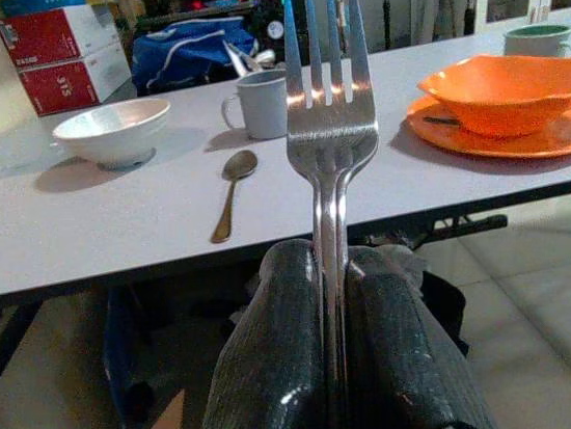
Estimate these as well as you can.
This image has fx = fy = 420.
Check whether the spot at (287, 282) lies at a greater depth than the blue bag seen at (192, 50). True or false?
False.

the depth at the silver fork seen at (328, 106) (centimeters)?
Depth: 12.6 cm.

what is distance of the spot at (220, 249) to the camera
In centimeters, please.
The depth is 37.1 cm.

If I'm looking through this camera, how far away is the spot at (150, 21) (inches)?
Looks like 46.3 in.

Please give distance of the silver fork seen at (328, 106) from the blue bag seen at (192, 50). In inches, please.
It comes to 35.8 in.

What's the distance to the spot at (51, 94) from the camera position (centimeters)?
I'd estimate 93.4 cm.

